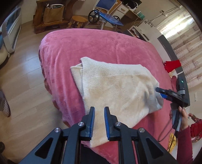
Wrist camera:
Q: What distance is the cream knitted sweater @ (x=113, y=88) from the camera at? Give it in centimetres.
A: 20.1 centimetres
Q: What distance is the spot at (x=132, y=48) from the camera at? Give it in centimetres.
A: 42.0 centimetres
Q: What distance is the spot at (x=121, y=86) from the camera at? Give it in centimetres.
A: 21.0 centimetres
